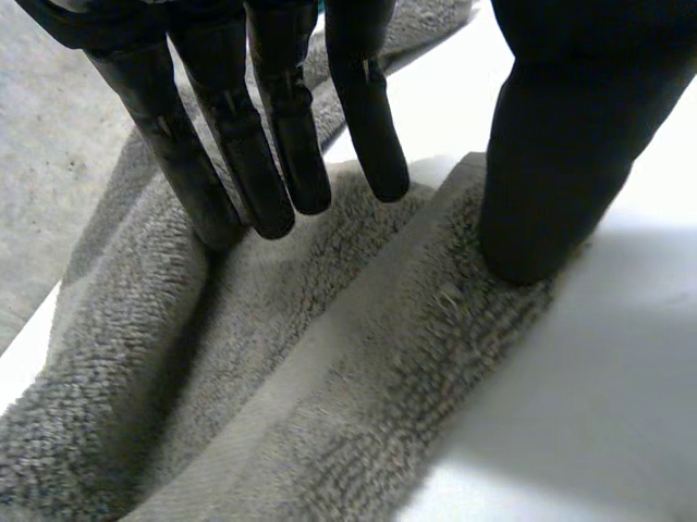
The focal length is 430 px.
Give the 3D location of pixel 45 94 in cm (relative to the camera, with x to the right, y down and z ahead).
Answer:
(-41.5, -23.3, 57.7)

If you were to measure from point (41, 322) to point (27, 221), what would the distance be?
0.145m

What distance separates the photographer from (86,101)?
2.010ft

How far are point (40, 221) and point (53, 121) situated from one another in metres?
0.141

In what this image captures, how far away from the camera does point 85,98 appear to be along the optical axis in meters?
0.613

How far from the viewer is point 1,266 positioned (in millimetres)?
529

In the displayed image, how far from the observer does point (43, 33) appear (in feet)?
1.909

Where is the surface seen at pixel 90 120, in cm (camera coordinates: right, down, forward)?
(-37.6, -21.0, 61.6)

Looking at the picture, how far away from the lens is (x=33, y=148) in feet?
1.847

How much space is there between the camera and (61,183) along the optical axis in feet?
1.911

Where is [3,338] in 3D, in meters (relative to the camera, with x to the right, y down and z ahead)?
(-0.429, 0.092, 0.525)

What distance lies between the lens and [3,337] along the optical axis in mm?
525

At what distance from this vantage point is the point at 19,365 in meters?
0.458

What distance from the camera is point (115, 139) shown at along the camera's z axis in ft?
2.093
